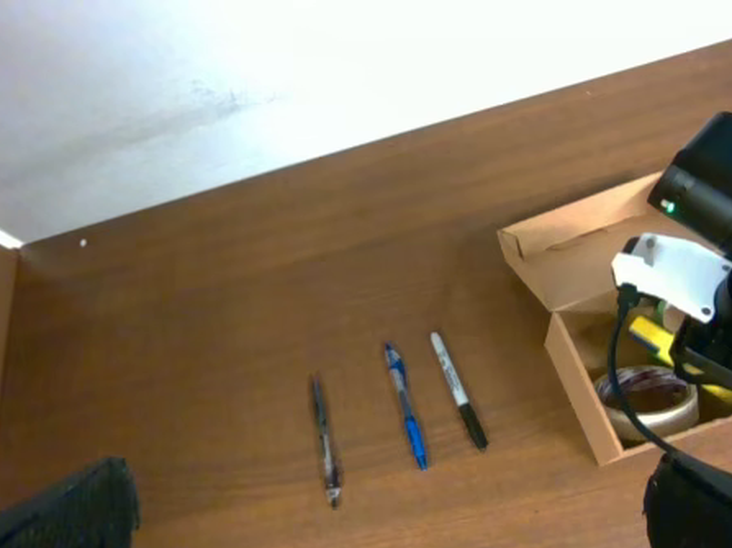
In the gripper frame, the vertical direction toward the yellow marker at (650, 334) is down.
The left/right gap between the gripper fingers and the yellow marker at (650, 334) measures 8 inches to the right.
